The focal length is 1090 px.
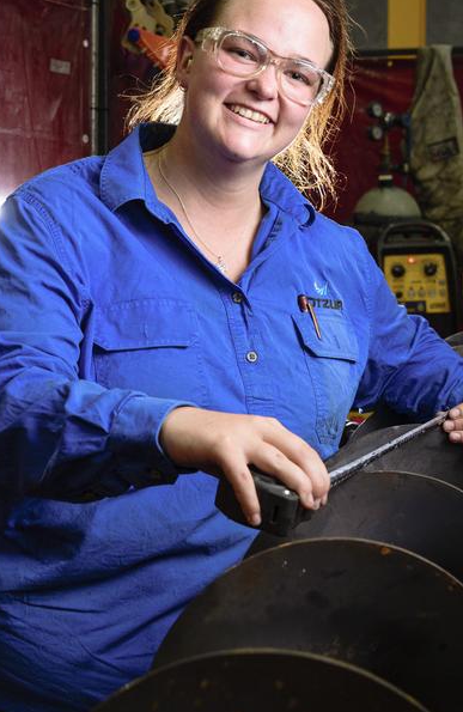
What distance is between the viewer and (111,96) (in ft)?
12.5

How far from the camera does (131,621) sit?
47.5 inches

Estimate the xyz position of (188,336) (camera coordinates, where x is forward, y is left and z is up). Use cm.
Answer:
(127, 5, 2)

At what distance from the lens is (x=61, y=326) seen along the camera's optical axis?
45.5 inches

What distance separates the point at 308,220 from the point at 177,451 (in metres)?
0.64

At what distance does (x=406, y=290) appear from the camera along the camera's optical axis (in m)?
4.08

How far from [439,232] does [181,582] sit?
3115 mm

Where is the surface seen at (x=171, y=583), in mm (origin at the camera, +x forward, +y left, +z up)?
(1220, 67, -253)

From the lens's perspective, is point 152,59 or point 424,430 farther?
point 152,59

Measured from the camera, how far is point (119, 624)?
3.95 ft

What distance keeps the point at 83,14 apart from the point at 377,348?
239 cm

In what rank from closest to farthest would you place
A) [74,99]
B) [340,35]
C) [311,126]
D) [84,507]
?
[84,507]
[340,35]
[311,126]
[74,99]

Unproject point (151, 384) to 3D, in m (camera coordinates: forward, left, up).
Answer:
(1.24, 0.09, -0.03)

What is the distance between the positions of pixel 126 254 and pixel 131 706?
652mm

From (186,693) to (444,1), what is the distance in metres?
7.03

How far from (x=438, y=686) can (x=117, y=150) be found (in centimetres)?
74

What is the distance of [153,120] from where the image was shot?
157cm

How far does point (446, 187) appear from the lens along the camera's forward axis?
14.5ft

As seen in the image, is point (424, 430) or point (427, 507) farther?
point (424, 430)

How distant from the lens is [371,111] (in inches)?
168

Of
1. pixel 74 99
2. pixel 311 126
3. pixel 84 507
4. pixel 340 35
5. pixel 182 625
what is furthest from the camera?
pixel 74 99

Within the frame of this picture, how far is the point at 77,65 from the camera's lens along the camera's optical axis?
11.8 feet

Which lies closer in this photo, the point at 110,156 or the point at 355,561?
the point at 355,561
